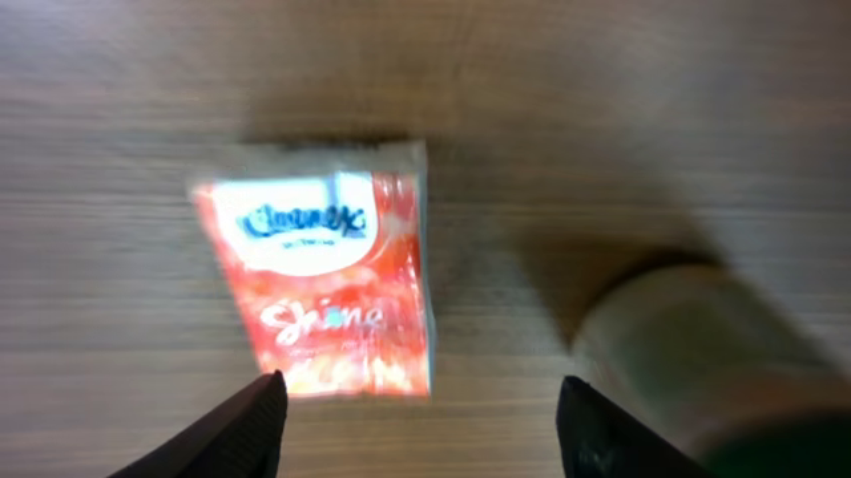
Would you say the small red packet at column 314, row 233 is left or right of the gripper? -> left
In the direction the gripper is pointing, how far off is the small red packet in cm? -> 2.2
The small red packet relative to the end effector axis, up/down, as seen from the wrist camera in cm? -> 3.0 up
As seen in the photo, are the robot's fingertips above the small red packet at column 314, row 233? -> no
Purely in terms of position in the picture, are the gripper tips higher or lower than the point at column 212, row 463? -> higher
